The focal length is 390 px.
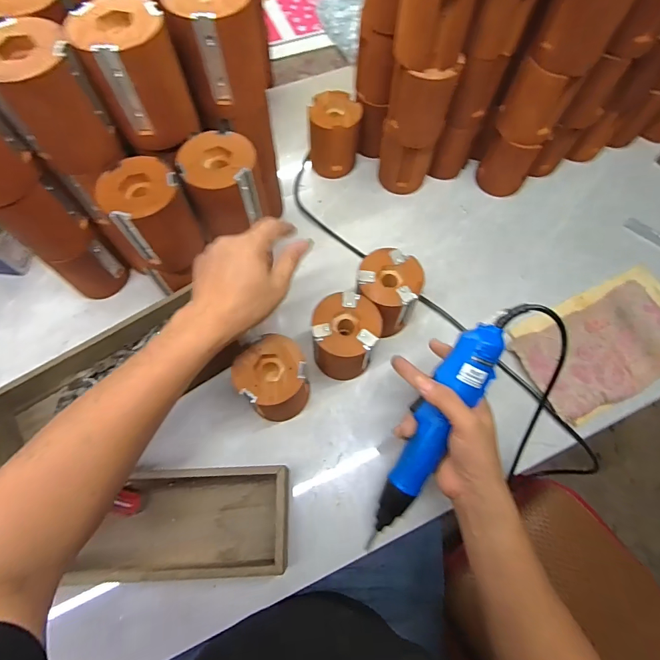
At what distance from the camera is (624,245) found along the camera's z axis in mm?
601

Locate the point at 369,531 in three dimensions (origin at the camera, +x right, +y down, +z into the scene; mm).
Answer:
(45, 226, 446)

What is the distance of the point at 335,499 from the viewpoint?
1.514 feet

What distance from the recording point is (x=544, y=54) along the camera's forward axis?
459 mm

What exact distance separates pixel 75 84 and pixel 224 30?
0.139 meters

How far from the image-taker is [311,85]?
74.4cm

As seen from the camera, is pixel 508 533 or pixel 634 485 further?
pixel 634 485

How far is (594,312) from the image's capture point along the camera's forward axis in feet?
1.770

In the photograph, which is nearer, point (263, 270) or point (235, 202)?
point (263, 270)

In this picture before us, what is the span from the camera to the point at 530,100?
0.501 meters

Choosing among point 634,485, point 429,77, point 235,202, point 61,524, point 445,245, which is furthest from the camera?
point 634,485

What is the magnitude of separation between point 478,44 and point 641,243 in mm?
398

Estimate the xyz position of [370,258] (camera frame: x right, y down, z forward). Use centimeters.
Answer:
(4.9, -8.7, 47.5)

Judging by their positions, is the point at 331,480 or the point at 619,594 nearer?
the point at 331,480

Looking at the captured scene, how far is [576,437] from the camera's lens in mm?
484

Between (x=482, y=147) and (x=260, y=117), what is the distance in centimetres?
37.5

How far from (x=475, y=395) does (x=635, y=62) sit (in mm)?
483

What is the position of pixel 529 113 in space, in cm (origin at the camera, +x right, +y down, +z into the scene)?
(26.4, -28.7, 51.5)

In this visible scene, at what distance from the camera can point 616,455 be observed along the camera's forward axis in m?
1.133

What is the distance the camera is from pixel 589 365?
503 millimetres

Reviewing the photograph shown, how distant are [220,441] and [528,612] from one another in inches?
14.04

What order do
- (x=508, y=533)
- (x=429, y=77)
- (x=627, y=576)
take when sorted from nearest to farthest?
(x=508, y=533), (x=429, y=77), (x=627, y=576)

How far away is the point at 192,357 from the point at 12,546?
159mm
